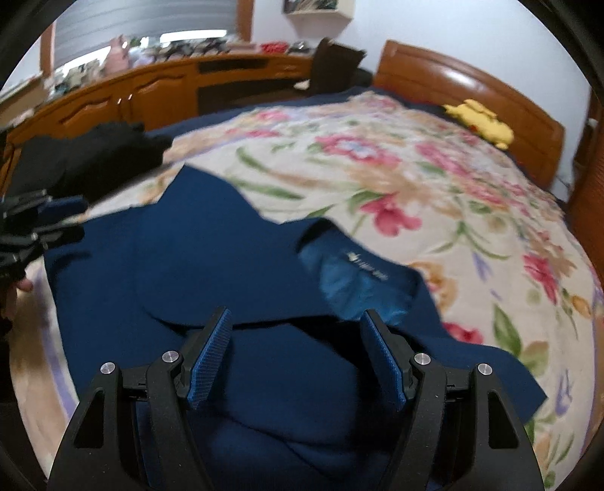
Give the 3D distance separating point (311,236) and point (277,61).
151.1 cm
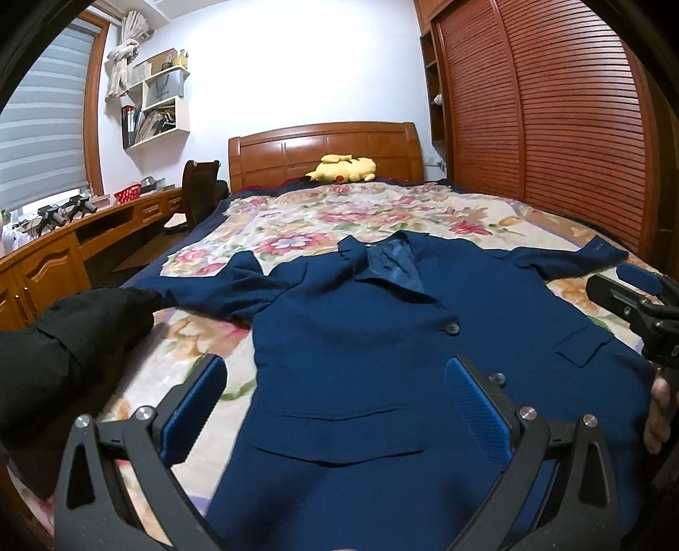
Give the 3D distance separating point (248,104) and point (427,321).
205.4 cm
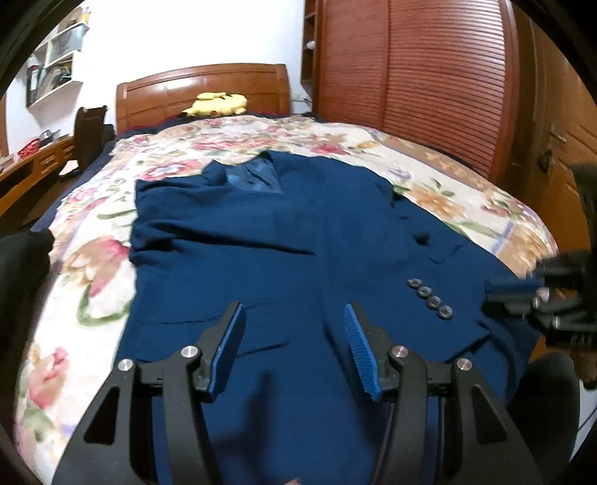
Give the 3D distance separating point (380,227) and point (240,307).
22.2 cm
